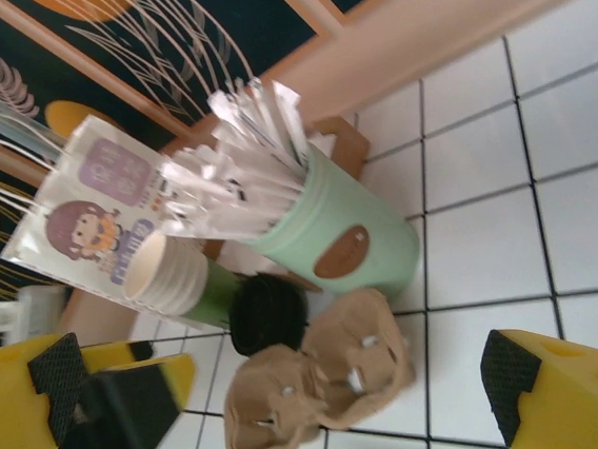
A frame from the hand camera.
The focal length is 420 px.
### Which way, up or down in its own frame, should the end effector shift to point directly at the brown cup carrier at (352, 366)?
down

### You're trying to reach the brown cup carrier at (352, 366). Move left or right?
right

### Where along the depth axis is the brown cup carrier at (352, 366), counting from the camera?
about 390 mm

